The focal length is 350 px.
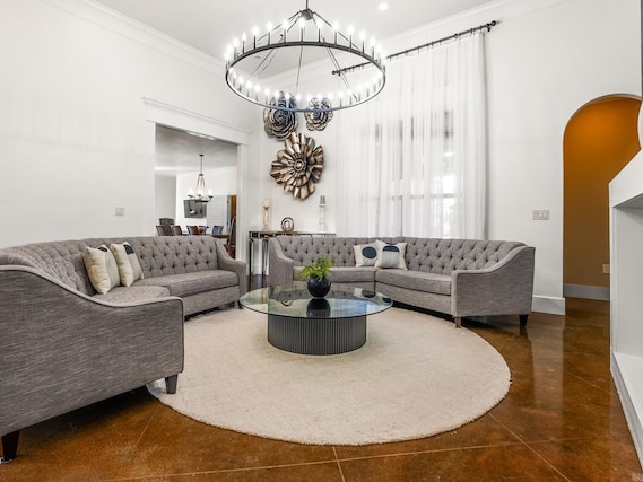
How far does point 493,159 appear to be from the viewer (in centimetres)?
445

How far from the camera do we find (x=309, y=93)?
20.2 feet

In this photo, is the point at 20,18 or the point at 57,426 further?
the point at 20,18

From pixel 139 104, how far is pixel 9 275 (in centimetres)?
434

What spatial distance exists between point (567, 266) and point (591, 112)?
2310mm

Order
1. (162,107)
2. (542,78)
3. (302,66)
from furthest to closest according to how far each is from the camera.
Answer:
(302,66) → (162,107) → (542,78)

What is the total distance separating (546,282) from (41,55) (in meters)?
6.43

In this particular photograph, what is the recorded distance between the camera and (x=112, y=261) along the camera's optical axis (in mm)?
3011

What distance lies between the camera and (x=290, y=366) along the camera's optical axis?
237 cm

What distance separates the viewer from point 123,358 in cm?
166

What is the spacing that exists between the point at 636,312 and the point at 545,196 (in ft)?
7.67

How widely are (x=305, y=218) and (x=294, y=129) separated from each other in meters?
1.65

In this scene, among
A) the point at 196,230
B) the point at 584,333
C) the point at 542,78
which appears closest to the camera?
the point at 584,333

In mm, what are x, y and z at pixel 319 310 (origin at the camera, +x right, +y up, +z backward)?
(-19, -525, -2598)

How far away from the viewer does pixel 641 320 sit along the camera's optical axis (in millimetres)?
2128

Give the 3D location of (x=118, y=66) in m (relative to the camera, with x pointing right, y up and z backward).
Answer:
(-2.74, 2.35, -4.61)

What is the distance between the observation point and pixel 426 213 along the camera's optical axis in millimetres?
4797

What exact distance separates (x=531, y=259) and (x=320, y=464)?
9.82ft

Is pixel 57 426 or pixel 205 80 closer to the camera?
pixel 57 426

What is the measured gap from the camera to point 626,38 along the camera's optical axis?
3.71 metres

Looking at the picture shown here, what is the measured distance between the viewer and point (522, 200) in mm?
4269

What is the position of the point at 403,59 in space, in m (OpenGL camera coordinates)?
(1.19, 2.64, -5.05)

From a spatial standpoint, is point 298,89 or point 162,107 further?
point 298,89
